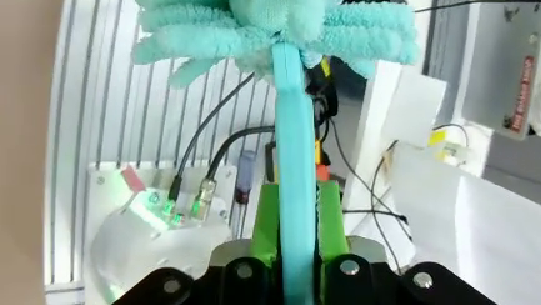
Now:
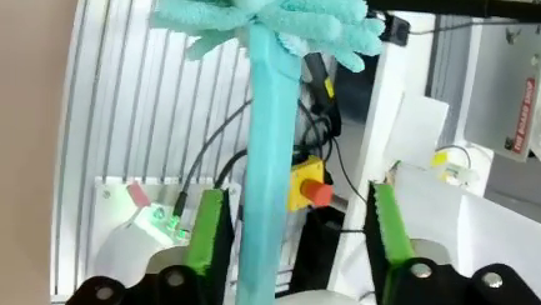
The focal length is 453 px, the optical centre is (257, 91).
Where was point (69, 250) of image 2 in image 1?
[64, 238]
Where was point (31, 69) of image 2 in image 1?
[20, 56]
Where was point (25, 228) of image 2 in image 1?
[18, 217]
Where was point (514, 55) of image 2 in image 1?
[512, 33]
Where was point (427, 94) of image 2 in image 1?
[425, 72]
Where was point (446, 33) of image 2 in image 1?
[444, 10]
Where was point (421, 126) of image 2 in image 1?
[419, 105]
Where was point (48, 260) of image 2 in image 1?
[42, 249]
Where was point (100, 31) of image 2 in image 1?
[91, 15]
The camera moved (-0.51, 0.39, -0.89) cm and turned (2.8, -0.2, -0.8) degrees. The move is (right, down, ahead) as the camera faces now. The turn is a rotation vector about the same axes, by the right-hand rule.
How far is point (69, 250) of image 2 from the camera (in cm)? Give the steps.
In image 1: (64, 238)
Lens distortion: too large to triangulate
Depth by eye ≈ 56.2 cm
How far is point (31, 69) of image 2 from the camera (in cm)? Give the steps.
In image 1: (20, 56)
Lens distortion: too large to triangulate
Depth by eye ≈ 37.3 cm
